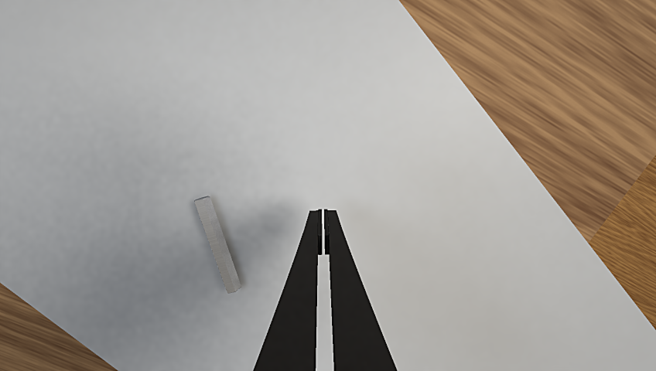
The point at (227,139) lies at roughly 115 millimetres from the camera.
Going straight from the point at (36,341) to the point at (522,39) covers 270 millimetres.
Along the camera's viewing axis, the point at (586,206) is 124 millimetres out.
Along the camera's viewing axis, the point at (522,39) is 109 millimetres out.
Taking depth into account, the point at (539,291) and the point at (586,206) are 47 millimetres apart.
The camera sees the point at (592,17) at a depth of 108 millimetres.
